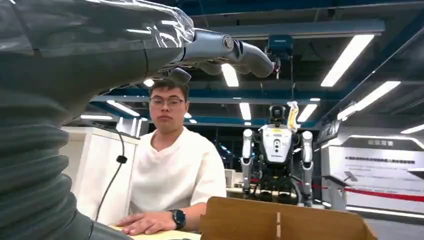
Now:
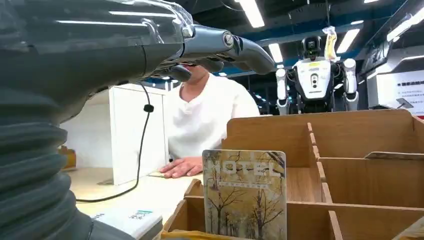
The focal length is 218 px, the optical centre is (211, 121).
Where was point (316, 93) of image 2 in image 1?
[278, 157]
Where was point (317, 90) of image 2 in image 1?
[278, 154]
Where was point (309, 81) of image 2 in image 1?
[272, 145]
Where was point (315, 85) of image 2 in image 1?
[277, 150]
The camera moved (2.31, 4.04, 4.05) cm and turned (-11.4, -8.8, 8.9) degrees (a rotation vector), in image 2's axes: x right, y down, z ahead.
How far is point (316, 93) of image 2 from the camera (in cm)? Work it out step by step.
Match in image 1: (278, 157)
Lens distortion: small
Without the rotation = (278, 157) rotated by (11.4, 8.8, -8.9) degrees = (318, 100)
Shift in y = 100 - 93 = 7 px, too small to triangulate
Depth by eye ≈ 111.2 cm
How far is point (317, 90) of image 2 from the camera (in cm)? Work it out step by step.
Match in image 1: (278, 154)
Lens distortion: small
Without the rotation = (278, 154) rotated by (11.4, 8.8, -8.9) degrees = (317, 97)
Shift in y = 97 - 90 = 7 px, too small to triangulate
Depth by eye ≈ 111.2 cm
